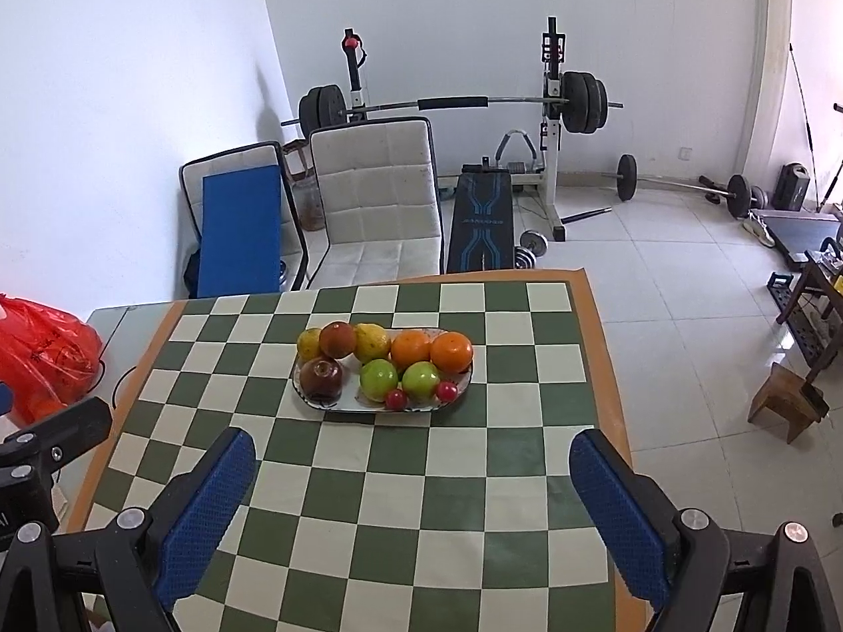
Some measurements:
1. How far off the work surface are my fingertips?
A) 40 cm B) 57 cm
A)
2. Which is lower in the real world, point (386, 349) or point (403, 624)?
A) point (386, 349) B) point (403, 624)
B)
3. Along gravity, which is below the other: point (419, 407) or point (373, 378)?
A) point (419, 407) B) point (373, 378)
A)
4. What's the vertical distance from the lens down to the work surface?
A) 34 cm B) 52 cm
B)
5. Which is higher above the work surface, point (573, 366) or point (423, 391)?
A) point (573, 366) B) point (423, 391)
B)
